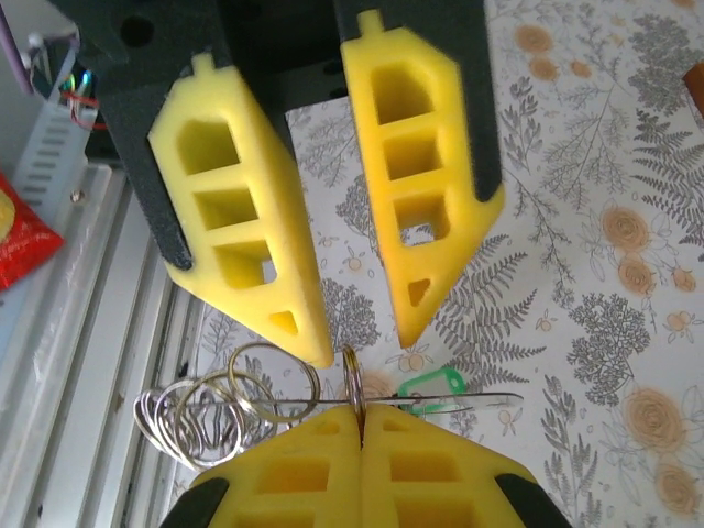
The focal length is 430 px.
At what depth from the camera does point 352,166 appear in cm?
34.7

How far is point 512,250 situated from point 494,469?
286mm

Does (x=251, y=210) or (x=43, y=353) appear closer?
(x=251, y=210)

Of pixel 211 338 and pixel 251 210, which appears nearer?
pixel 251 210

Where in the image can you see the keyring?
(484,399)

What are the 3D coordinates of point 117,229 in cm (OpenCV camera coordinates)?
(-17.2, -2.5, 30.8)

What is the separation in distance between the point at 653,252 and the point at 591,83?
0.590ft

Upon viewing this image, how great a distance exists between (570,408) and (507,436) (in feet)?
0.161

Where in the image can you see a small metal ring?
(352, 375)

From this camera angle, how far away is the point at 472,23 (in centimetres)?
7.5

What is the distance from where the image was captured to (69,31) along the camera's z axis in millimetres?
379

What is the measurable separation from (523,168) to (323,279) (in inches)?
7.70

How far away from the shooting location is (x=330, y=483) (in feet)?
0.202

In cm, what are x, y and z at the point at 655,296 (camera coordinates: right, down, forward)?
(22.9, 2.5, 32.4)

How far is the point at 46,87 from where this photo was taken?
1.152 feet

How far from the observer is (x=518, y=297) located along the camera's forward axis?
314 mm

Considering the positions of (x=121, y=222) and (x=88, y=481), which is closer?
(x=88, y=481)

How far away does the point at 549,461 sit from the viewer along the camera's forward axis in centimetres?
27.1

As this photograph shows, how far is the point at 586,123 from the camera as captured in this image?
0.388m
